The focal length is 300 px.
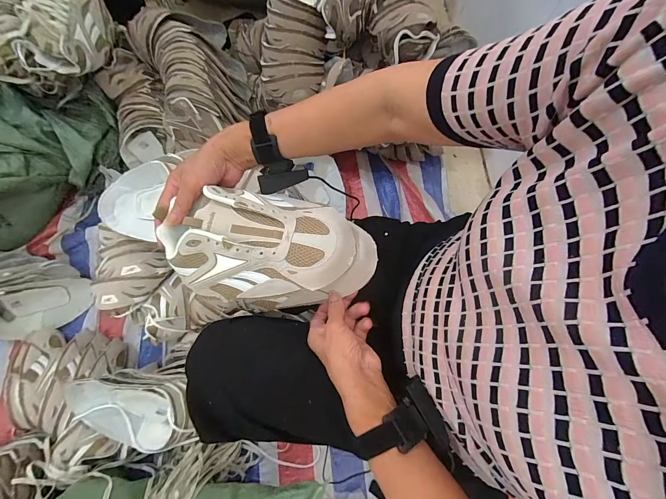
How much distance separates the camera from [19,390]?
0.62 metres

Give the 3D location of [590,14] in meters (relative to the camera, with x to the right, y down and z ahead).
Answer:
(0.158, -0.144, 0.187)

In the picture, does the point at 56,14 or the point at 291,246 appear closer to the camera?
the point at 291,246

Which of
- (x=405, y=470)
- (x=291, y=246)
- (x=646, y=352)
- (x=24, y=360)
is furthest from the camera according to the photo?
(x=24, y=360)

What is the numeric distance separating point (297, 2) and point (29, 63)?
1.982 feet

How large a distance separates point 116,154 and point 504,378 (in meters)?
1.01

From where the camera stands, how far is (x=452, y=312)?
11.24 inches

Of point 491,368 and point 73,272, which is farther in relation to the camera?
point 73,272

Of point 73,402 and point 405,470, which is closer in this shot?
point 405,470

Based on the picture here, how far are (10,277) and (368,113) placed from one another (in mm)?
942

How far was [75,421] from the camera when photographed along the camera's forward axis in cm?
59.9

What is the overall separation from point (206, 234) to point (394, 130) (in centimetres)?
24.6

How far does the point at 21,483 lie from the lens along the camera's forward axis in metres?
0.56

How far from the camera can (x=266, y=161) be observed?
0.40 meters

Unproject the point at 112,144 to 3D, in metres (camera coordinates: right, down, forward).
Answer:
(-0.603, -0.289, 0.832)

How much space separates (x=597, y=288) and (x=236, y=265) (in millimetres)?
322

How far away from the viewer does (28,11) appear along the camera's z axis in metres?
0.61

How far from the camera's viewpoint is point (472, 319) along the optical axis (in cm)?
25.9

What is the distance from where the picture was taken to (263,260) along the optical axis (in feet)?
1.18

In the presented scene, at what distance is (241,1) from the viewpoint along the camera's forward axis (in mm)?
1158

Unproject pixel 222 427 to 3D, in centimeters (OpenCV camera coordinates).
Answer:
(-13.1, 21.2, 36.3)

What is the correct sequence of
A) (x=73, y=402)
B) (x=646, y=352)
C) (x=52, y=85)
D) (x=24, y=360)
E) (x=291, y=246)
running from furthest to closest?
(x=52, y=85) → (x=24, y=360) → (x=73, y=402) → (x=291, y=246) → (x=646, y=352)

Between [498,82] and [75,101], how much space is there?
108.7 centimetres
